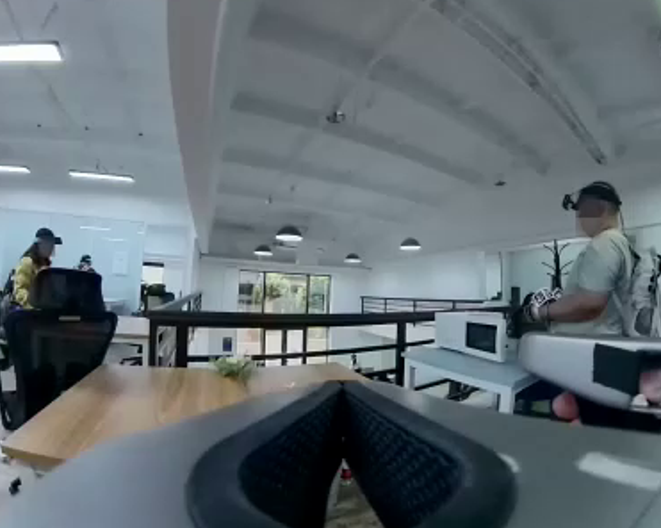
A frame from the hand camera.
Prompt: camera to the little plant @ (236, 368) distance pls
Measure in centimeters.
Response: 118.7

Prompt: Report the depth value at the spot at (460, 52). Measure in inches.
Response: 88.9

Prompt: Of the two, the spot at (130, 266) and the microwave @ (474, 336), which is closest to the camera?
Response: microwave @ (474, 336)

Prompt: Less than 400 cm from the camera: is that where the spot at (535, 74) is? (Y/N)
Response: Y.

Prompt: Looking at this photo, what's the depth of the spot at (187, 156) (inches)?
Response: 80.0

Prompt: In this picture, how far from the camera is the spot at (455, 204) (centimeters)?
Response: 651.6

